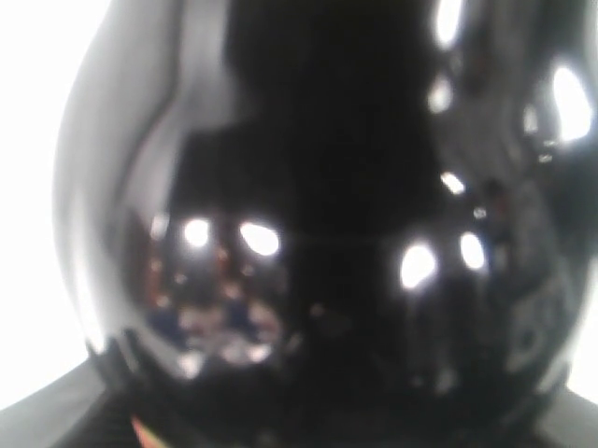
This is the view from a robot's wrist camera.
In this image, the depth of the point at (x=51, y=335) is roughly 21.8cm.
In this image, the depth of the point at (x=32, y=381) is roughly 20.1cm.
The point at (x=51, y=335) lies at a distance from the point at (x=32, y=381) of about 2.3cm.
